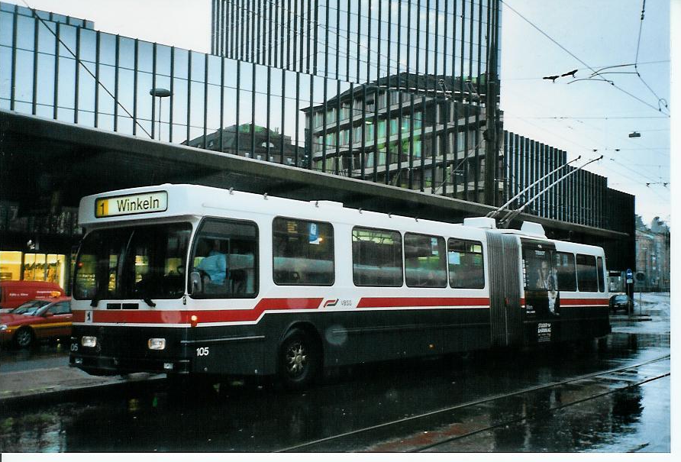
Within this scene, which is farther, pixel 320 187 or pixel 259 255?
pixel 320 187

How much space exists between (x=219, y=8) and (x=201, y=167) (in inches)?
196

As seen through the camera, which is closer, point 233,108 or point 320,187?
point 320,187

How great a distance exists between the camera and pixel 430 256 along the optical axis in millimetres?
13586

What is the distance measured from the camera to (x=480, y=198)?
43.3 m

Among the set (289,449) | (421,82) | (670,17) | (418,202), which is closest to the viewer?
(289,449)

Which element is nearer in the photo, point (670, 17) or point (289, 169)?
point (670, 17)

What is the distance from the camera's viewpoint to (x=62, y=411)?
922 cm

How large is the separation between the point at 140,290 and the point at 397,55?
3951 centimetres

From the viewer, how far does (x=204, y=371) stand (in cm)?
927

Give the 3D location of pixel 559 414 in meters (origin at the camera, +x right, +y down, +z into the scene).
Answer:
(2.87, 2.40, 9.45)

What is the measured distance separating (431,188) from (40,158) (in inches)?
1375

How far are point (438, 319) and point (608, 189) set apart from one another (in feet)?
18.3

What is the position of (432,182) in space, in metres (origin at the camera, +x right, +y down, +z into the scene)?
(5.87, -3.12, 46.00)

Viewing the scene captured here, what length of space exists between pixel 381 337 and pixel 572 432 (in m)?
4.41

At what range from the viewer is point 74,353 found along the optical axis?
10040 mm

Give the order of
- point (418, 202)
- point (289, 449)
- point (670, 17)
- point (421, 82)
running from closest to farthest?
point (289, 449) < point (670, 17) < point (418, 202) < point (421, 82)

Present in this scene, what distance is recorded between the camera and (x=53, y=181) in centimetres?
1476

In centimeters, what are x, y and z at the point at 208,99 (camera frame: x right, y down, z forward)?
(-636, -630, 3459)

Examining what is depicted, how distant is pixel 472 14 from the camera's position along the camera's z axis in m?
35.7

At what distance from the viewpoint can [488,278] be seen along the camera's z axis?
15.2 metres

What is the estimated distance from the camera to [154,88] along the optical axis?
109 feet

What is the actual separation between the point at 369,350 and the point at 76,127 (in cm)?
735
